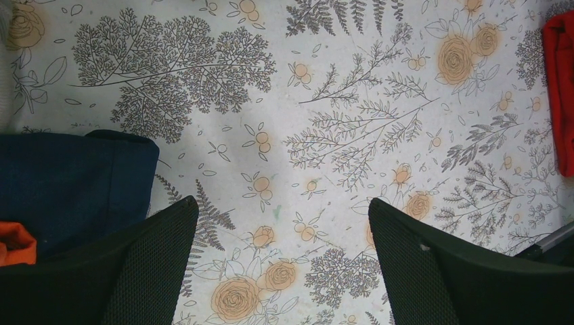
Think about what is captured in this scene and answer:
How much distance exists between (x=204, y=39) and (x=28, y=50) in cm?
10.5

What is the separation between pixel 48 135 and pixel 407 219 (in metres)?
0.197

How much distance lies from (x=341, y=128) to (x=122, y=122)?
0.165 m

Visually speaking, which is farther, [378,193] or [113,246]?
[378,193]

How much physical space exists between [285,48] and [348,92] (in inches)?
2.50

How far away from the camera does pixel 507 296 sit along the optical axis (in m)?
0.056

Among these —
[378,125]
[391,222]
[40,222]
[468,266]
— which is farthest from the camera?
[378,125]

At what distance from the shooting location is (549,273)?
47mm

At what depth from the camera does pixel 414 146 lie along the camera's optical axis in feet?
0.884

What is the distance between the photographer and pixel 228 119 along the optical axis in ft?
0.713

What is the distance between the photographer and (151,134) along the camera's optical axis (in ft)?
0.666

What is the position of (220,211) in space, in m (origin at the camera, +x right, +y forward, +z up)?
(-0.053, 0.225, -0.036)

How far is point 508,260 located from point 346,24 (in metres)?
0.212

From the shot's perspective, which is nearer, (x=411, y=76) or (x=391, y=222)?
(x=391, y=222)

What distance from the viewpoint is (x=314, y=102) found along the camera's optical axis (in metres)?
0.235

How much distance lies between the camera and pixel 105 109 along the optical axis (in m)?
0.193

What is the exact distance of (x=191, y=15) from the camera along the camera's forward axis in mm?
200

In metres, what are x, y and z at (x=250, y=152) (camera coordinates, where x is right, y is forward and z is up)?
(-0.030, 0.225, 0.010)

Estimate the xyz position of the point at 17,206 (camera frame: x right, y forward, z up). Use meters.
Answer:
(-0.154, 0.164, -0.023)

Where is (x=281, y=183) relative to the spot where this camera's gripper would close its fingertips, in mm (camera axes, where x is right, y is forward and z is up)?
(-3, 87, 4)

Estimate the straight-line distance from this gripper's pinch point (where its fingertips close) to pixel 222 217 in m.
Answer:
0.094

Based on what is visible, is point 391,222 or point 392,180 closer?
point 391,222

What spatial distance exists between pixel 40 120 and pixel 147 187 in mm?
77

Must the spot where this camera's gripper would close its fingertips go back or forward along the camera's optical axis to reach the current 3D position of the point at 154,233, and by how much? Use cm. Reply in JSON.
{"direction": "back", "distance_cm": 4.9}

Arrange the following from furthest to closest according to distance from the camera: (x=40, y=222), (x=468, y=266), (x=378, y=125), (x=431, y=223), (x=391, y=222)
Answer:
(x=431, y=223)
(x=378, y=125)
(x=40, y=222)
(x=391, y=222)
(x=468, y=266)

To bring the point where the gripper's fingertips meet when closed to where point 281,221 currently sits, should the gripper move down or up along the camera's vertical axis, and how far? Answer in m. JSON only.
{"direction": "down", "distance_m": 0.027}

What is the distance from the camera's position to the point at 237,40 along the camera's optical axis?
211 millimetres
